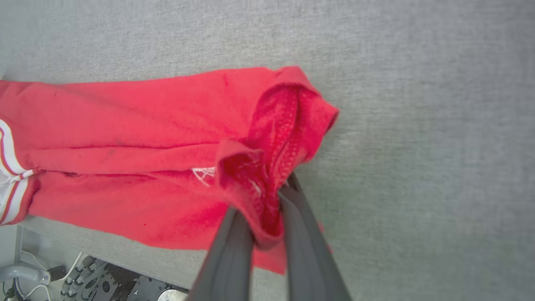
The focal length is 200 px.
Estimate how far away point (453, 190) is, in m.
0.11
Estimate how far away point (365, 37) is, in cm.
12.3
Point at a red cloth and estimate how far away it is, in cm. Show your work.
Pixel: (134, 155)
Edge pixels: (143, 242), (172, 77)
Size in pixels = √((172 − 143)² + (242 − 77)²) = 168 px
Physical size ≈ 13.5 cm
Depth = focal length × physical size ÷ size in pixels = 200 × 13.5 ÷ 168 = 16.1 cm
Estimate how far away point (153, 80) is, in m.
0.16
